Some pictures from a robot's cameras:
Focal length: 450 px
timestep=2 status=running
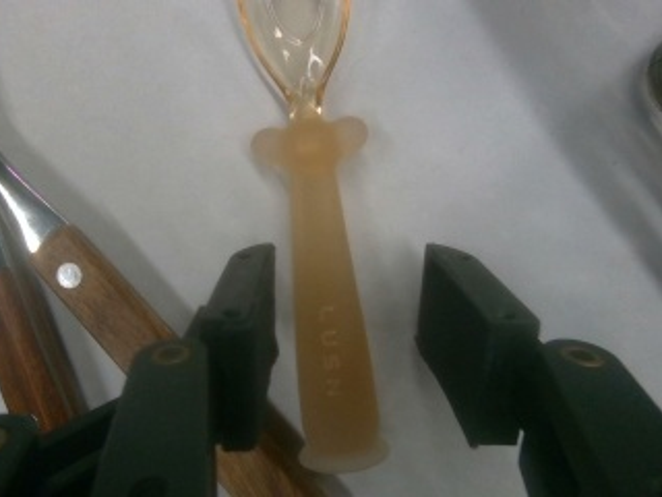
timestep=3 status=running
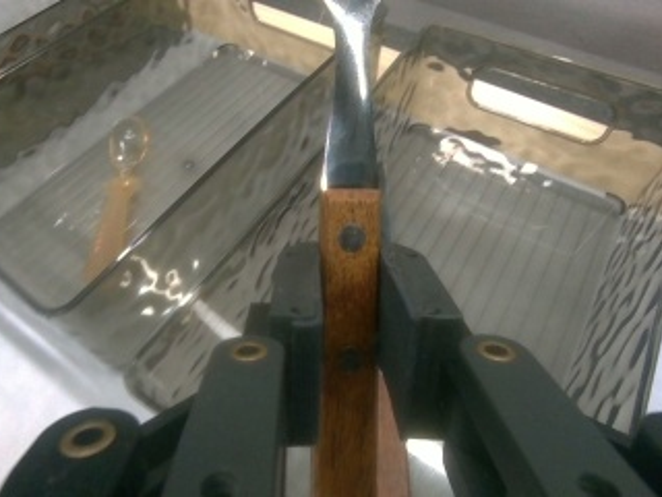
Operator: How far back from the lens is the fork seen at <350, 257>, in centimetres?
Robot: 8.4 centimetres, roughly.
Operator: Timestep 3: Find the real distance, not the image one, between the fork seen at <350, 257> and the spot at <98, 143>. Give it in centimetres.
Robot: It comes to 29.9 centimetres.
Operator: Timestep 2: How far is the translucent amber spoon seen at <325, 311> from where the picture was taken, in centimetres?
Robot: About 10.2 centimetres.
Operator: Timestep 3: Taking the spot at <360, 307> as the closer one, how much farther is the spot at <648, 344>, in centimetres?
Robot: It's 7.8 centimetres farther away.
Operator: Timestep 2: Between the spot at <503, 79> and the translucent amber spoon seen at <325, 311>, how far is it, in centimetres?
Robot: 7.3 centimetres or so.
